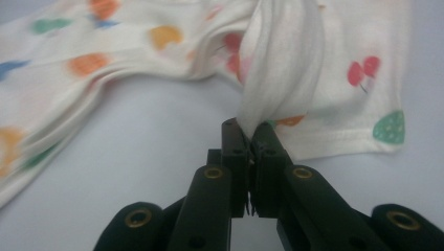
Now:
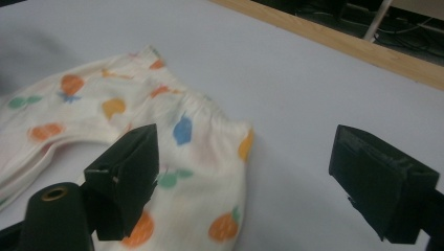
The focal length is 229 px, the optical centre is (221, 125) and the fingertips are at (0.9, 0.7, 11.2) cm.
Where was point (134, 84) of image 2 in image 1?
[188, 6]
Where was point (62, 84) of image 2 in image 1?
[92, 4]
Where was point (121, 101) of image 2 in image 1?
[175, 29]
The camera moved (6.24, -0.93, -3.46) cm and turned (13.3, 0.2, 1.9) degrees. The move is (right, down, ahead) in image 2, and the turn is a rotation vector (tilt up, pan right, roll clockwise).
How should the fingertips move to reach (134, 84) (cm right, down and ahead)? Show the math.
In image 1: (188, 6)
Lens distortion: small
Without the rotation = (188, 6) rotated by (-13.3, -0.2, -1.9) degrees = (187, 68)
Disparity in x = 187 − 134 = 53 px
Pixels from centre = 187 − 221 = -34 px
Depth = (focal length × move right − pixels from centre × move ahead) ÷ disparity = (229 × 6.24 − (-34) × (-3.46)) ÷ 53 = (1428.96 − 117.64) ÷ 53 = 1311.32 ÷ 53 = 24.7 cm
Right of the camera = (x − centre x) × depth ÷ focal length = (134 − 221) × 24.7 ÷ 229 = -9.4 cm
Down from the camera = (y − centre y) × depth ÷ focal length = (84 − 125) × 24.7 ÷ 229 = -4.4 cm
Offset = (right, down, depth) − fingertips = (-9.4, -4.4, 24.7) − (0.9, 0.7, 11.2) = (-10.3, -5.1, 13.5) cm
If I closed now, would that point be between the fingertips? no
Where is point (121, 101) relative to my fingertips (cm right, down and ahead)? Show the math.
In image 1: (175, 29)
Lens distortion: small
Without the rotation = (175, 29) rotated by (-13.3, -0.2, -1.9) degrees = (175, 88)
Disparity in x = 175 − 121 = 54 px
Pixels from centre = 175 − 221 = -46 px
Depth = (focal length × move right − pixels from centre × move ahead) ÷ disparity = (229 × 6.24 − (-46) × (-3.46)) ÷ 54 = (1428.96 − 159.16) ÷ 54 = 1269.8 ÷ 54 = 23.5 cm
Right of the camera = (x − centre x) × depth ÷ focal length = (121 − 221) × 23.5 ÷ 229 = -10.3 cm
Down from the camera = (y − centre y) × depth ÷ focal length = (101 − 125) × 23.5 ÷ 229 = -2.5 cm
Offset = (right, down, depth) − fingertips = (-10.3, -2.5, 23.5) − (0.9, 0.7, 11.2) = (-11.2, -3.2, 12.3) cm
If I closed now, would that point be between the fingertips? no
